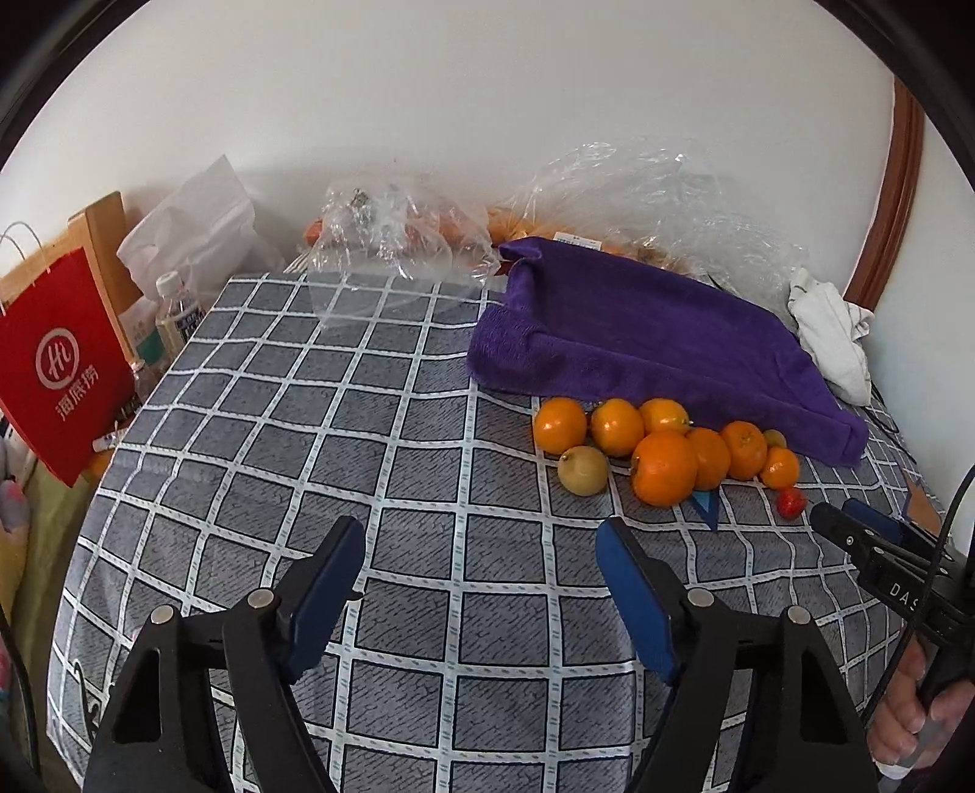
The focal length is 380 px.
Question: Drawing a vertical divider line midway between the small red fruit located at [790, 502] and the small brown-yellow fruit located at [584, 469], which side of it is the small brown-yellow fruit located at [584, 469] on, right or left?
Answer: left

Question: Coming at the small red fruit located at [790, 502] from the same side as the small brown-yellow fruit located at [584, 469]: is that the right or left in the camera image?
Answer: left

